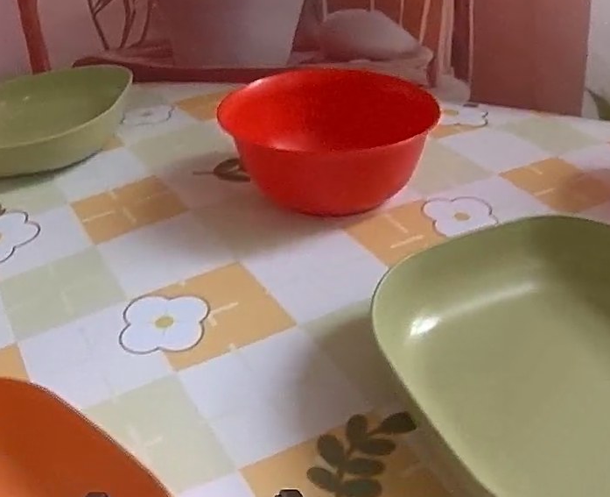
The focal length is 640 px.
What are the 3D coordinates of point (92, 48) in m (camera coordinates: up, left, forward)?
(0.207, 0.205, 0.618)

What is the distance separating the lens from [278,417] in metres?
0.239

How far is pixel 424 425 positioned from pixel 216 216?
19.0 cm

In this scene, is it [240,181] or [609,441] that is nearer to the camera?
[609,441]

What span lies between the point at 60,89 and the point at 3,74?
0.184 m

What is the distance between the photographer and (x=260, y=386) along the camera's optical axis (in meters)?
0.252

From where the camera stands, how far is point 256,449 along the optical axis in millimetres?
227

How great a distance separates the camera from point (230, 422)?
0.237 metres

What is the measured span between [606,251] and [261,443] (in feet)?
0.576

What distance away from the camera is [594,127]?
453 mm

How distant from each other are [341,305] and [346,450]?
79 mm

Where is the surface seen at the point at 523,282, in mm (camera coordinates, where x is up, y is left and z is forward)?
(-13, -98, 282)

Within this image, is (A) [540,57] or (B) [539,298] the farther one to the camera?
(A) [540,57]

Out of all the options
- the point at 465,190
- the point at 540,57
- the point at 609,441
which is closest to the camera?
the point at 609,441

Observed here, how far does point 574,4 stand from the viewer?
54.0cm

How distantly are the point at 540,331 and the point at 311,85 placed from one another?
0.204m

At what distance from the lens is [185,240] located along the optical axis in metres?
0.338

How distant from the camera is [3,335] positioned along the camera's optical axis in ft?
0.927

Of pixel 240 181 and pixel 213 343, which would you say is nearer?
pixel 213 343

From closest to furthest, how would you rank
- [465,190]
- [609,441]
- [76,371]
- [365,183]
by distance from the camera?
[609,441], [76,371], [365,183], [465,190]

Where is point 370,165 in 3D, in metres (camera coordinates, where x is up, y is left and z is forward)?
(0.039, -0.031, 0.308)

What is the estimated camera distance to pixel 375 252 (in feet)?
1.057

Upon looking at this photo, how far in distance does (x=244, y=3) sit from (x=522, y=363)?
44.8 centimetres
